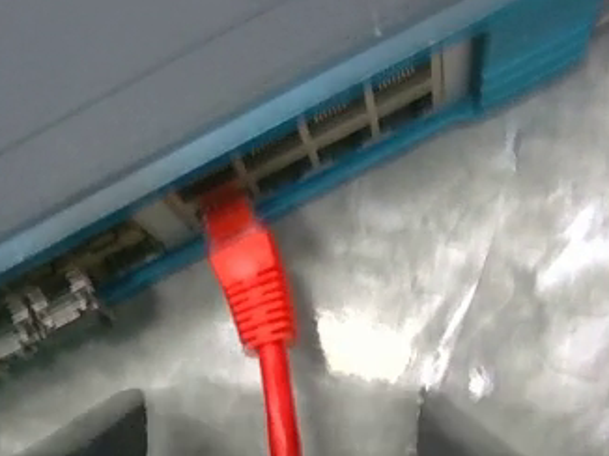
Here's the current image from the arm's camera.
If the frame were rotated by one half-turn, where would the switch seen at (68, 62) sit relative to the red plug seen at (247, 275), right or left?
Answer: right
If someone blew on the switch seen at (68, 62) from the side facing away from the middle of the photo, which way would it drift in the image, left or right?
Answer: right
